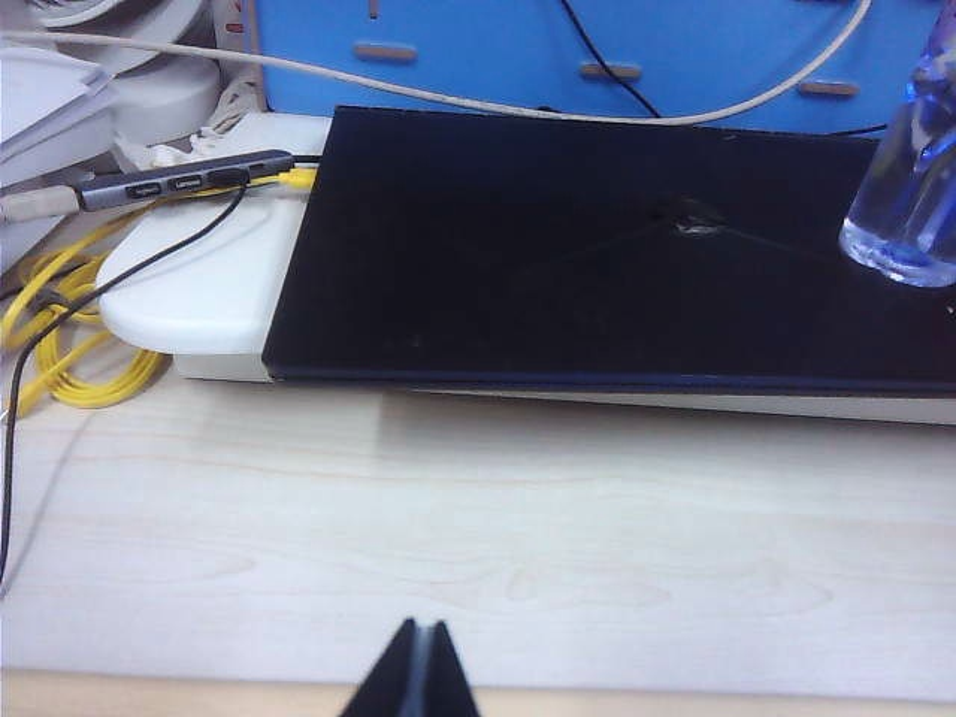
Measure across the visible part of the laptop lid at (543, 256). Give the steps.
Real size ≈ 25.4 cm
Endpoints: (298, 241), (889, 279)
Apparent size = √((889 − 298)² + (279 − 241)²) = 592 px
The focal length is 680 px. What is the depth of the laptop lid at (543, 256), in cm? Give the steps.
Distance = focal length × real size / apparent size = 680 × 25.4 / 592 = 29.2 cm
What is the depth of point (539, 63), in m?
0.458
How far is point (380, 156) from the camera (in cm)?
35.3
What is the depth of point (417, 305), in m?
0.252
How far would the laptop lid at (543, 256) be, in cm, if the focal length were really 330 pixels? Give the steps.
Distance = focal length × real size / apparent size = 330 × 25.4 / 592 = 14.2 cm
